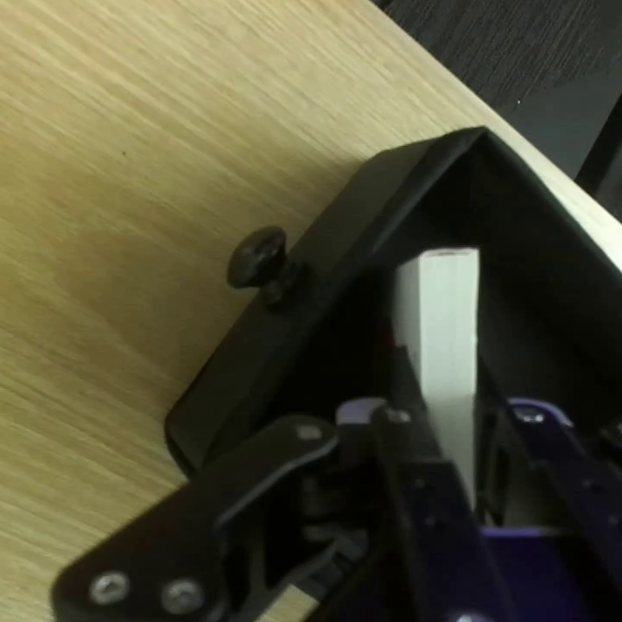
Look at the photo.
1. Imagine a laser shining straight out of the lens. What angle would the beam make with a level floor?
69 degrees
